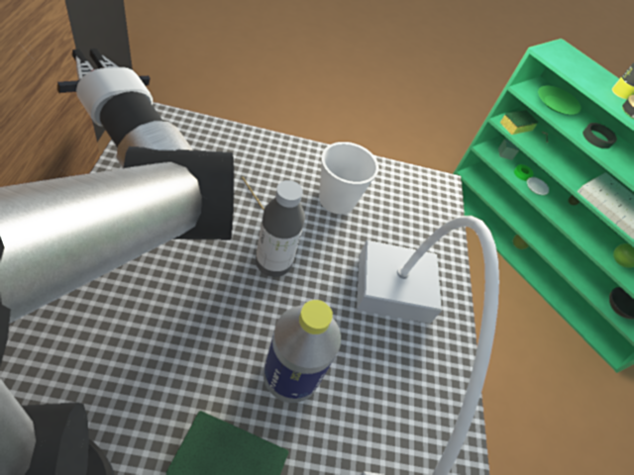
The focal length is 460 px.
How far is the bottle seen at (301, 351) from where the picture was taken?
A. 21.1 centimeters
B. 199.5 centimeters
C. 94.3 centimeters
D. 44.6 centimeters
D. 44.6 centimeters
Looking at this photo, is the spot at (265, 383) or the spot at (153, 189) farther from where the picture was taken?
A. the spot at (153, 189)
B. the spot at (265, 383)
B. the spot at (265, 383)
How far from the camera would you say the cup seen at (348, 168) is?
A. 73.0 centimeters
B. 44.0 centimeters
A. 73.0 centimeters
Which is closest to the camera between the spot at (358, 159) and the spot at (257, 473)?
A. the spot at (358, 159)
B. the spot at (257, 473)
B. the spot at (257, 473)
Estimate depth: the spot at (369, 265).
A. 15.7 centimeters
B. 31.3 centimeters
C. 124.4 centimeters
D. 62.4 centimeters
D. 62.4 centimeters
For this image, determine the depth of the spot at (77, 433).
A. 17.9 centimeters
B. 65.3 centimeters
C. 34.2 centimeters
C. 34.2 centimeters
